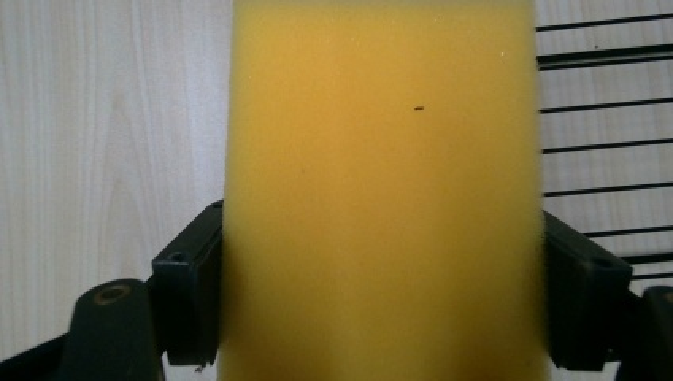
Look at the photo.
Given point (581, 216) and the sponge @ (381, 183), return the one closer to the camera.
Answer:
sponge @ (381, 183)
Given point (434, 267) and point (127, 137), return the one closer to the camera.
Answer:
point (434, 267)
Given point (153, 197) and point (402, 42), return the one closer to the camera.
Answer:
point (402, 42)
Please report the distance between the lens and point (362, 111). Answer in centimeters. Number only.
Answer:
6.3
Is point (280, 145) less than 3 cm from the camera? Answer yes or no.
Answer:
no
